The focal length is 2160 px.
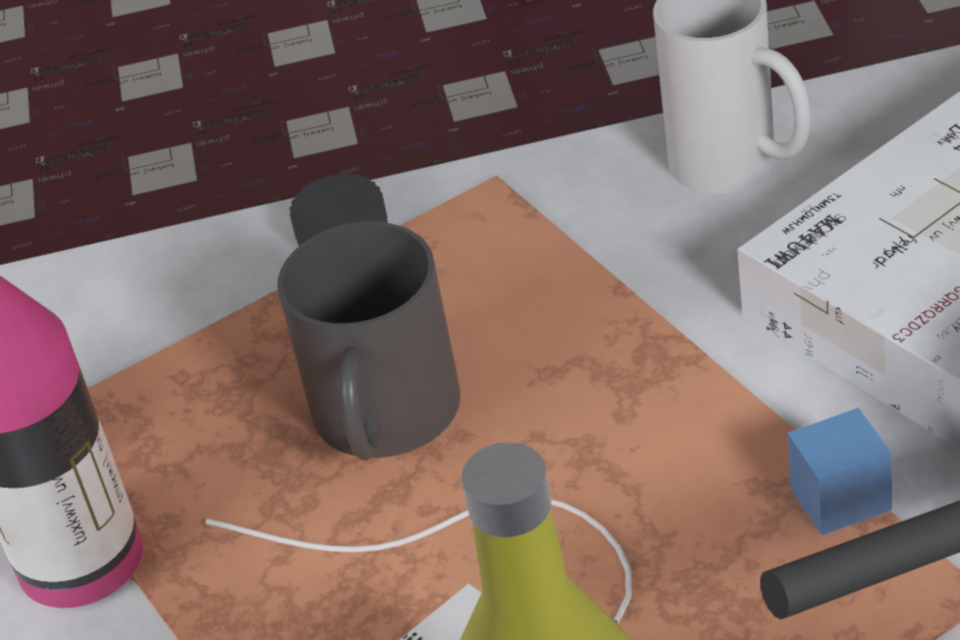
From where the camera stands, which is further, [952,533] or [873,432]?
[873,432]

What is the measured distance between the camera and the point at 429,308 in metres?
1.152

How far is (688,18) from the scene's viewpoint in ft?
4.303

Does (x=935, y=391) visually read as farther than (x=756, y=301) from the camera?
No

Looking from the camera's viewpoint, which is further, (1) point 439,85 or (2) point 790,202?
(1) point 439,85

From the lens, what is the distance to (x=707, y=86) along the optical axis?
4.173 feet

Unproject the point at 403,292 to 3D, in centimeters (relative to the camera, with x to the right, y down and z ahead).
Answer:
(-4.3, -1.6, 121.8)

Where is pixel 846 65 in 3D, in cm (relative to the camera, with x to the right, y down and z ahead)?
(45.2, -31.4, 265.6)

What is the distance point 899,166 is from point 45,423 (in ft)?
1.670

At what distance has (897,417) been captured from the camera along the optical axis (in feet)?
3.830

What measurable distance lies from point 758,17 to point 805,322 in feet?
0.625

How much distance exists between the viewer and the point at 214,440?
1.224 m

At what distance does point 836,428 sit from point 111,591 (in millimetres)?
392

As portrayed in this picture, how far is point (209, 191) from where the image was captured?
8.683 feet

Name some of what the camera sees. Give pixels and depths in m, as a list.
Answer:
- mug [723, 93]: 1.275 m

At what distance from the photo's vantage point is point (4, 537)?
1121 mm

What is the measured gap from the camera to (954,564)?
1.087m

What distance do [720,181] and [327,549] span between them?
0.353m
